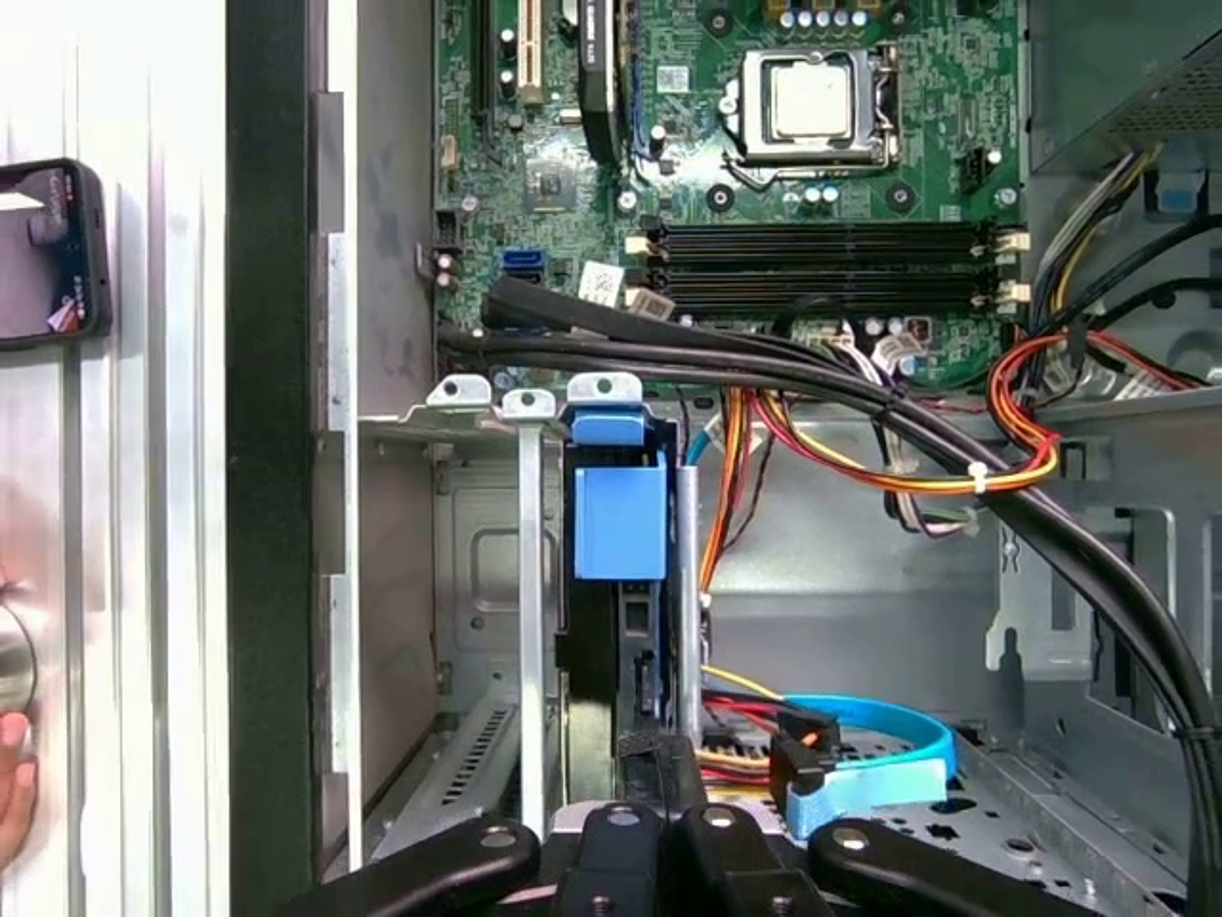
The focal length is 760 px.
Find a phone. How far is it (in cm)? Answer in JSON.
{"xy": [52, 228], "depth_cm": 32.8}
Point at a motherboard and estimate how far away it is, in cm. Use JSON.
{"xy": [799, 167], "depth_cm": 31.4}
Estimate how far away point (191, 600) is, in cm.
34.0
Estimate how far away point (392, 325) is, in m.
0.270
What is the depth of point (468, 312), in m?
0.319
